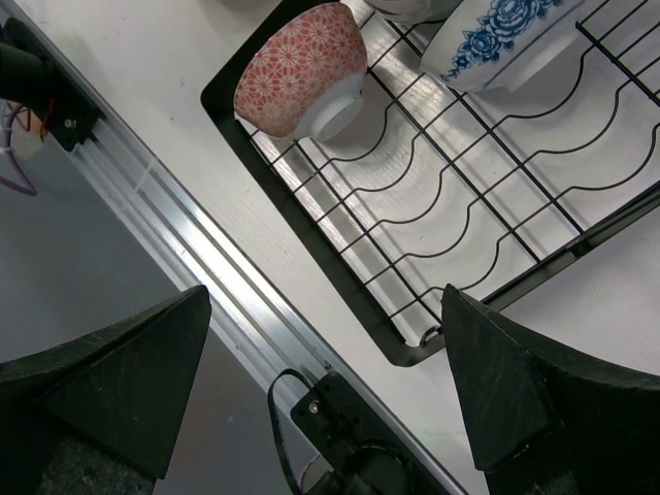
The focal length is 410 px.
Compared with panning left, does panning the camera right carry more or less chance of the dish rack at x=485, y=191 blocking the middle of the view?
More.
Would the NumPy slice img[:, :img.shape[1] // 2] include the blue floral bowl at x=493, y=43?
No.
